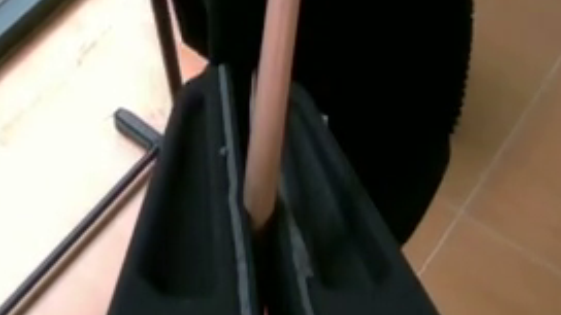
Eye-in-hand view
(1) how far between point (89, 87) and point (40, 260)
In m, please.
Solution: Approx. 0.38m
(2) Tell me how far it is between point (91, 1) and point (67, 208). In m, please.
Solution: Approx. 0.52m
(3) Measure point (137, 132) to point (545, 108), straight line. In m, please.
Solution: Approx. 0.80m
